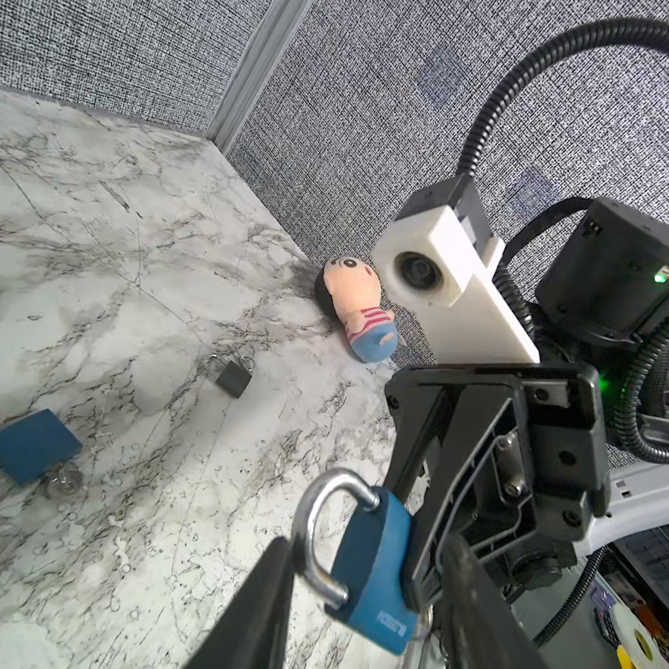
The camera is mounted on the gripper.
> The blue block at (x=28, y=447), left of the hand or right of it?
Left
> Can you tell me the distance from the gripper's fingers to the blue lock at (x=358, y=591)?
20 mm
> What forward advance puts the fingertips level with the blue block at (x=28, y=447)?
127 mm
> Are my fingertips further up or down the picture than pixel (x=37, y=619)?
Up
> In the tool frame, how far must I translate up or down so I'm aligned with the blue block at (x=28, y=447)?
Down 75 mm
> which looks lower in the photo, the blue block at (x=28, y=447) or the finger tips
The finger tips
